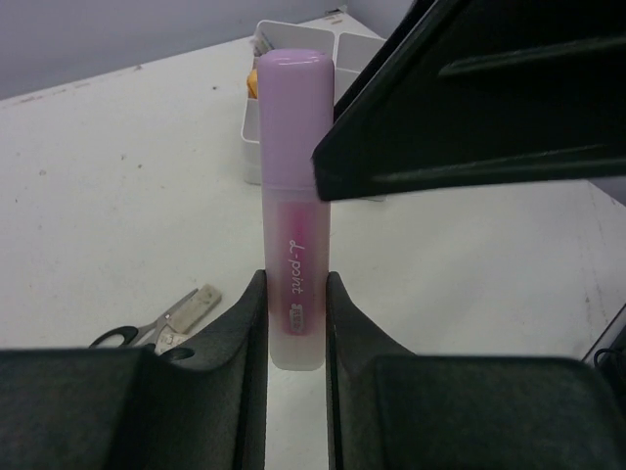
Q: Would the lilac plastic marker go between two walls 0.4 inches apart?
A) Yes
B) No
A: B)
Q: How far is the lilac plastic marker from me, looking through this camera?
A) 4 inches
B) 7 inches
C) 11 inches
A: A)
Q: What is the length of the lilac plastic marker at its widest or tallest, whichever is longer?
A) 4 inches
B) 2 inches
C) 3 inches
D) 1 inch
A: A)
